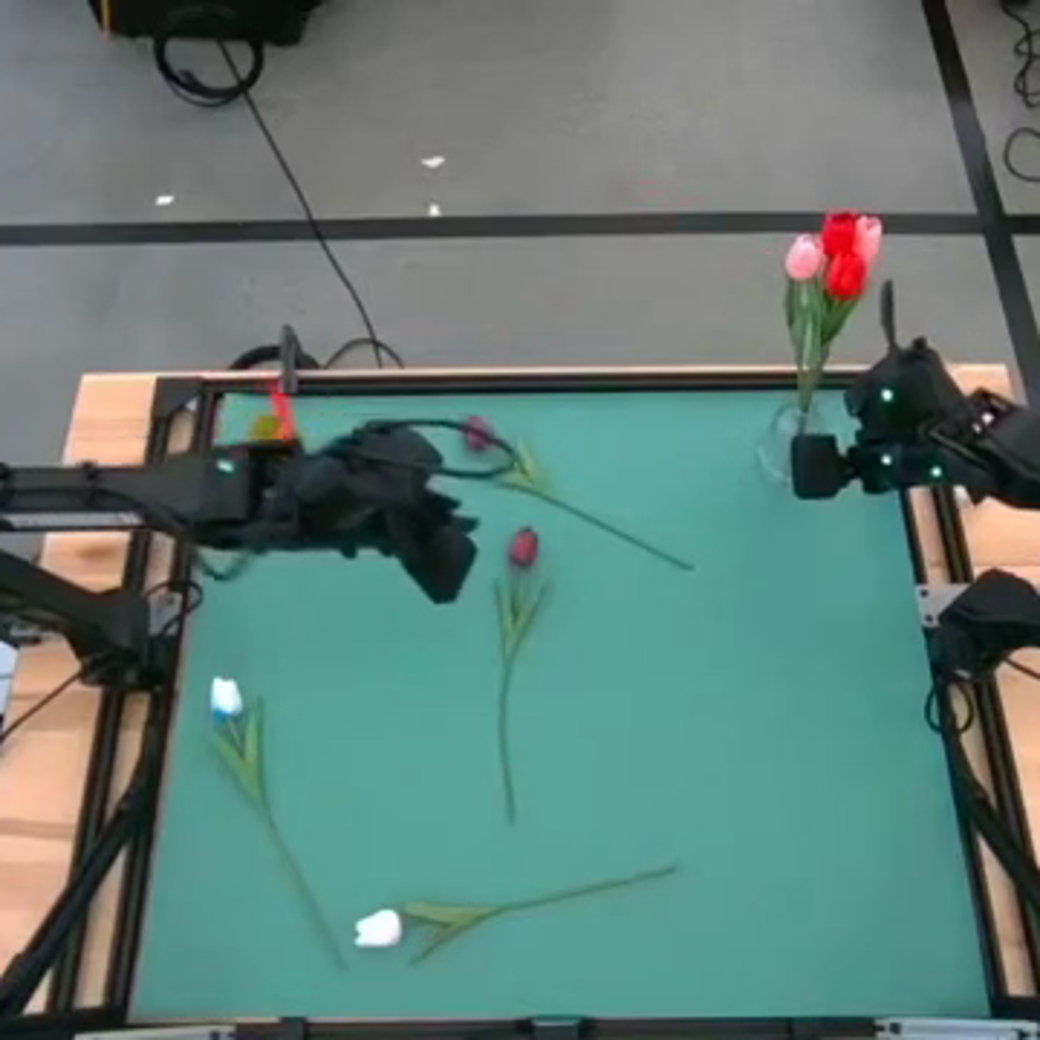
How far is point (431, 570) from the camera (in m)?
0.77
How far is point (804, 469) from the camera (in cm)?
89.8
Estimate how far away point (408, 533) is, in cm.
80.2
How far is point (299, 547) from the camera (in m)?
0.74
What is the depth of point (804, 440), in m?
0.90
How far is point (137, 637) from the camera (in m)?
0.91
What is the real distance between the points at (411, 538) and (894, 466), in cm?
46.0
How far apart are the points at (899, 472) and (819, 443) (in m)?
0.08
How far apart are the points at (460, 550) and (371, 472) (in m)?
0.12
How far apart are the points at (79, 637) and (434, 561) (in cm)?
37.6
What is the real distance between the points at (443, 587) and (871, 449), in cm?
44.6
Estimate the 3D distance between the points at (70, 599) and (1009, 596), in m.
0.90
